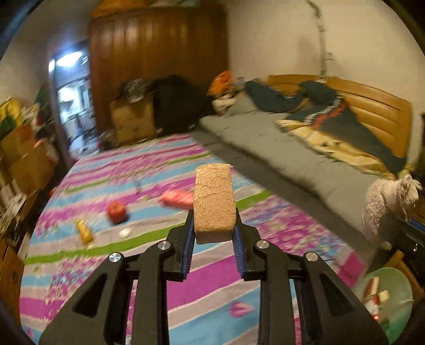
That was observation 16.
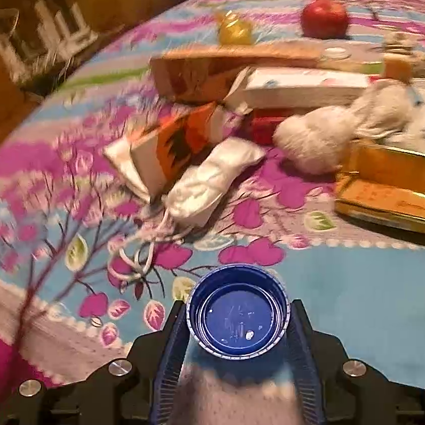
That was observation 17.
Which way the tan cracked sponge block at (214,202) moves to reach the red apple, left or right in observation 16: left.
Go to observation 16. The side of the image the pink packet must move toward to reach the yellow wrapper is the left.
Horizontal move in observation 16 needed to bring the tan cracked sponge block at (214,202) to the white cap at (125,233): left.
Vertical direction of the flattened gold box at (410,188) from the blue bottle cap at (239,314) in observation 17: up
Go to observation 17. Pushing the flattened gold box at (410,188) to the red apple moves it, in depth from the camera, farther
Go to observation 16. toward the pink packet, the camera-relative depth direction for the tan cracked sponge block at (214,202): farther
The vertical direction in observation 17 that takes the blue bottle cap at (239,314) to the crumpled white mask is up.
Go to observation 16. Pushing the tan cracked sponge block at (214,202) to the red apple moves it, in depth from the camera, farther
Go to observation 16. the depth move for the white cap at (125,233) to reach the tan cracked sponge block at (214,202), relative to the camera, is closer
